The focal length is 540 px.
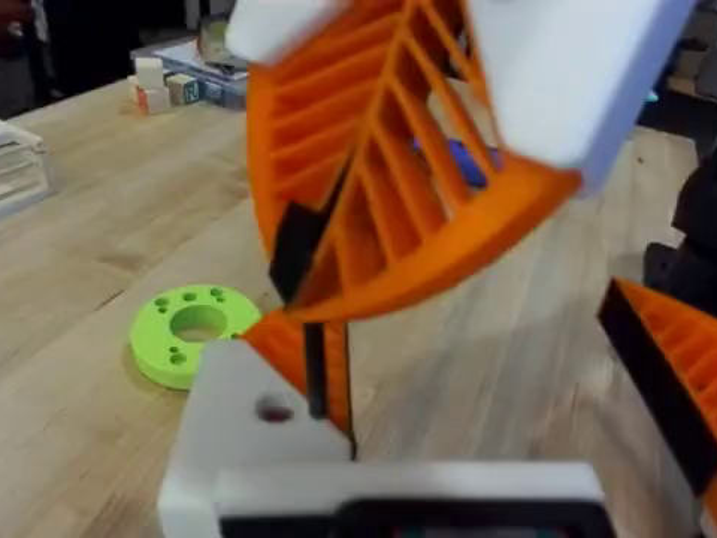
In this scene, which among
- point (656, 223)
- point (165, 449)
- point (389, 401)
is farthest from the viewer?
point (656, 223)

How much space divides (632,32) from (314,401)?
88 mm

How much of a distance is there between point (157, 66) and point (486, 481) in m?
0.683

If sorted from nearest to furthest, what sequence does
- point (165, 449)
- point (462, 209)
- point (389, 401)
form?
point (462, 209) → point (165, 449) → point (389, 401)

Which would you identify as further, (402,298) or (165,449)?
(165,449)

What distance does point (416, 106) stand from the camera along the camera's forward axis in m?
0.122

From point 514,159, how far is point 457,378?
29.9 centimetres

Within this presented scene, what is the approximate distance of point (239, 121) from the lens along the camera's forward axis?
0.691 meters

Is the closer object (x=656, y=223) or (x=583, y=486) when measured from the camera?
(x=583, y=486)

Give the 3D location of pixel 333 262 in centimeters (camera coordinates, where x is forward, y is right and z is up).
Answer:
(12.9, -0.6, 0.2)

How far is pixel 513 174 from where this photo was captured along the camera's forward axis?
10.6 cm

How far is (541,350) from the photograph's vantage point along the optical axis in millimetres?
419

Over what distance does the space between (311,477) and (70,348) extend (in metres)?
0.335

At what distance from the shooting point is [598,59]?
0.310 feet

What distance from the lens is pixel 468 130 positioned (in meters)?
0.114

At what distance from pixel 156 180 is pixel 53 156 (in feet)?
0.386

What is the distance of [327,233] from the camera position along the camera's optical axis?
0.128 meters

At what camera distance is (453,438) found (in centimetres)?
34.4

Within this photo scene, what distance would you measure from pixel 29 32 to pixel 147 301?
251.8 centimetres

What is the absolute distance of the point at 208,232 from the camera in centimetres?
49.0

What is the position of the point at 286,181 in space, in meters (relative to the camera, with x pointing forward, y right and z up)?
(0.149, -0.020, 0.024)

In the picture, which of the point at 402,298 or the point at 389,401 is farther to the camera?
the point at 389,401

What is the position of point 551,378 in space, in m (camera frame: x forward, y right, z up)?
(0.397, 0.141, -0.080)
